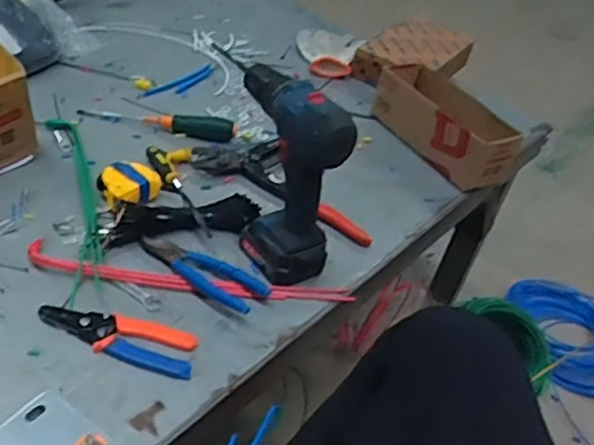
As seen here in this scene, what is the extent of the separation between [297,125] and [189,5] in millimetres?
846

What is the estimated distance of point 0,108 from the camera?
0.799 m

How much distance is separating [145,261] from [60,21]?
2.046 feet

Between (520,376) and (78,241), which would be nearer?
(520,376)

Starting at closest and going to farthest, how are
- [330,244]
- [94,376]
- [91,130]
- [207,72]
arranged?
[94,376], [330,244], [91,130], [207,72]

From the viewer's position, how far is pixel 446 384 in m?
0.615

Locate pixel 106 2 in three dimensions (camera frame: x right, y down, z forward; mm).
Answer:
(-388, -448, 1328)

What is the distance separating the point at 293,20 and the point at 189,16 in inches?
8.37

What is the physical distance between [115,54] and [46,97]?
220 millimetres

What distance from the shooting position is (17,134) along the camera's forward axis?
0.829 metres

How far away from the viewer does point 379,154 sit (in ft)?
3.395

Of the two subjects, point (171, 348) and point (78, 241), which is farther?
point (78, 241)

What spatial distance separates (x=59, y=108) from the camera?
3.221 feet

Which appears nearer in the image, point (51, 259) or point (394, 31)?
point (51, 259)

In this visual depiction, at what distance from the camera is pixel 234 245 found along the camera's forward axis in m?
0.790

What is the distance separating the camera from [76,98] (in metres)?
1.019

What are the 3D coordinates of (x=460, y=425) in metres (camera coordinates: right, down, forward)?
(0.148, 0.184, 0.609)

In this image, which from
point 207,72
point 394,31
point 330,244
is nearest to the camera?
point 330,244

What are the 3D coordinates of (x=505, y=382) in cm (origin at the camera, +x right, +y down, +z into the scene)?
(18.9, 14.5, 61.2)

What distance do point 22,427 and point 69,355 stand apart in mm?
89

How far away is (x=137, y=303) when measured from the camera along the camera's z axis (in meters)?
0.695

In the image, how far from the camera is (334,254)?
831 mm

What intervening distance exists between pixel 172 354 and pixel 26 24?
701 millimetres
